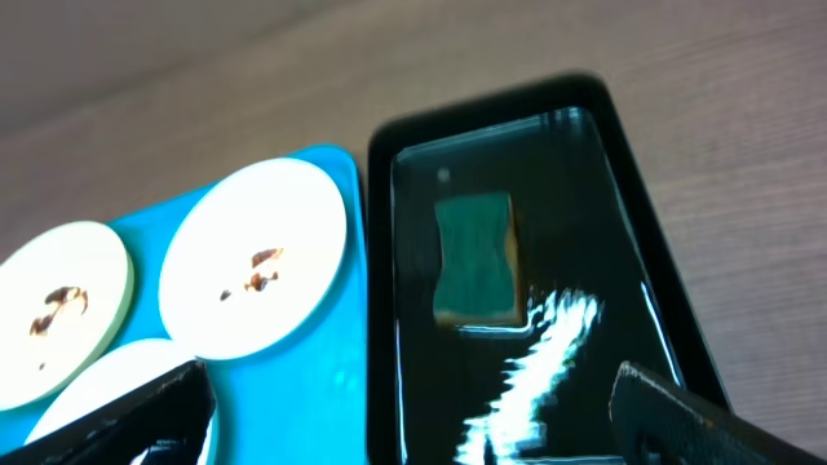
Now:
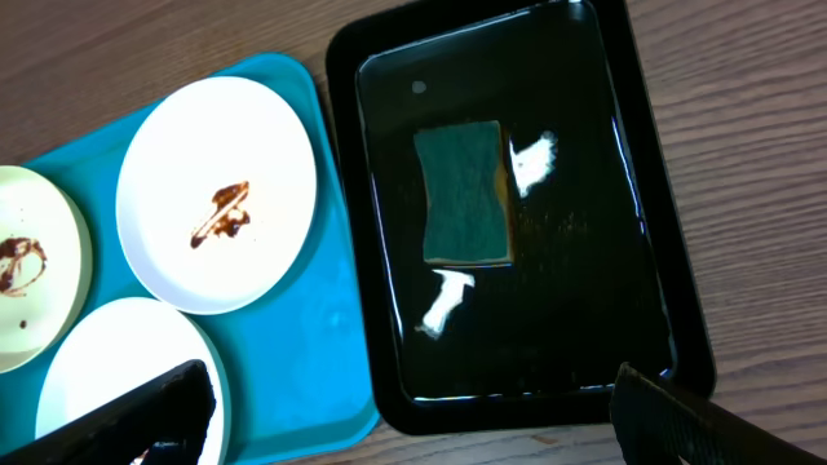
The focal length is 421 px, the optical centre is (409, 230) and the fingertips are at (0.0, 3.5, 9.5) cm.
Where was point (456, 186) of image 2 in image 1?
[469, 246]
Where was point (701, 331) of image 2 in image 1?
[715, 385]
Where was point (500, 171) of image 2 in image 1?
[510, 235]
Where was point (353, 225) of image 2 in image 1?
[370, 277]
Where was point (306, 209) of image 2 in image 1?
[330, 269]
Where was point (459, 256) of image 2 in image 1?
[467, 307]
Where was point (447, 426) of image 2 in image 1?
out of view
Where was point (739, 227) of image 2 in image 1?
[748, 298]
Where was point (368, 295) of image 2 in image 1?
[375, 342]
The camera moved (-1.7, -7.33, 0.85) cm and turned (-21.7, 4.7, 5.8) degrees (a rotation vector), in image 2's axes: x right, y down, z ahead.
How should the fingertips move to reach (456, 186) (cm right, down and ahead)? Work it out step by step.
In image 1: (469, 246)
Lens distortion: small
Corrected for the turn = (469, 246) rotated by (21.7, -4.7, -5.8) degrees = (429, 77)
Disparity in y = 77 - 186 = -109 px
Pixels from centre = 77 - 230 = -153 px
Depth = (focal length * move down - pixels from centre * move ahead) / disparity = (421 * (-7.33) - (-153) * 0.85) / (-109) = (-3085.93 - (-130.05)) / (-109) = -2955.88 / (-109) = 27.1 cm
Right of the camera = (x - centre x) * depth / focal length = (456 - 409) * 27.1 / 421 = 3.0 cm
Down from the camera = (y - centre y) * depth / focal length = (186 - 230) * 27.1 / 421 = -2.8 cm
From the fingertips = (right, down, depth) - fingertips = (3.0, -2.8, 27.1) - (0.0, 3.5, 9.5) = (3.0, -6.3, 17.6) cm
Would closing now pinch that exact spot? no
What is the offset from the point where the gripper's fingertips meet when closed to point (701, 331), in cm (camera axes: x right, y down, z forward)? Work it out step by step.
In image 1: (715, 385)
Lens distortion: small
Corrected for the turn = (715, 385) rotated by (21.7, -4.7, -5.8) degrees = (657, 189)
Disparity in y = 189 - 331 = -142 px
Pixels from centre = 189 - 230 = -41 px
Depth = (focal length * move down - pixels from centre * move ahead) / disparity = (421 * (-7.33) - (-41) * 0.85) / (-142) = (-3085.93 - (-34.85)) / (-142) = -3051.08 / (-142) = 21.5 cm
Right of the camera ≈ 15.1 cm
Down from the camera ≈ 5.2 cm
From the fingertips = (right, down, depth) - fingertips = (15.1, 5.2, 21.5) - (0.0, 3.5, 9.5) = (15.1, 1.7, 12.0) cm
Would closing now pinch that exact spot? no
